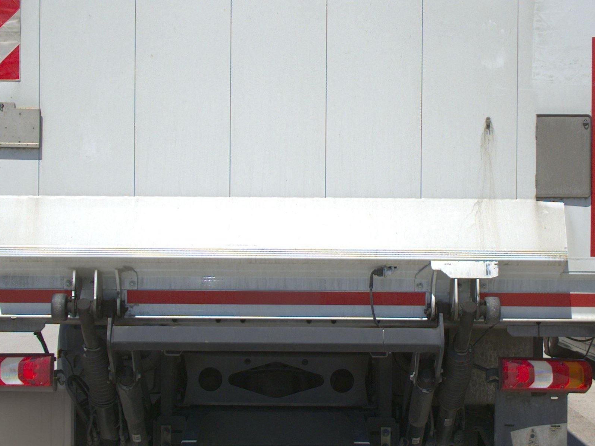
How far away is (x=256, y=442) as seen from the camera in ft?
16.9

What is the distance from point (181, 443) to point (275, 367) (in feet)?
1.59

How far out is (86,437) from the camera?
5.17m

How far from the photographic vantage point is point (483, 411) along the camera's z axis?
5852 mm

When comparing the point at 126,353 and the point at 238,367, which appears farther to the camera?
the point at 126,353

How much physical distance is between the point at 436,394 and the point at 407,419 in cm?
170

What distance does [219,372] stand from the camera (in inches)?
199

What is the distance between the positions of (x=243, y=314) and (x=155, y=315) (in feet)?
1.04

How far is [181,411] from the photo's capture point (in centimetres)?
513

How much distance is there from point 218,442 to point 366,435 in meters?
0.64

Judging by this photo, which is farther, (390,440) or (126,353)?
(126,353)

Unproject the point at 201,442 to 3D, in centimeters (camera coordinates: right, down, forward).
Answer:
(-37, 84, 491)

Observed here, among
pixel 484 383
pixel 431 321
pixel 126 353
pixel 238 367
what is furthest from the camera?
pixel 126 353

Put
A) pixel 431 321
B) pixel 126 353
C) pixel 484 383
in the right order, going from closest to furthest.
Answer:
pixel 431 321
pixel 484 383
pixel 126 353

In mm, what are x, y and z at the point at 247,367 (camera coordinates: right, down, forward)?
(-199, 575, 5091)

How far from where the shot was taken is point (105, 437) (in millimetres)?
5004

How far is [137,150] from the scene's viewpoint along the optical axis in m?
4.83

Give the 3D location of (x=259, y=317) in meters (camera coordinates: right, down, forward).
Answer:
(-0.15, 0.36, 4.83)

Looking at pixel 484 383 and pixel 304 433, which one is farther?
pixel 484 383

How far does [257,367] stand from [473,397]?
1255 millimetres

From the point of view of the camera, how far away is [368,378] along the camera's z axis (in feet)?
20.5

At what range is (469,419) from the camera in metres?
4.91

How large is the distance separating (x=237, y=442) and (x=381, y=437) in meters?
0.60
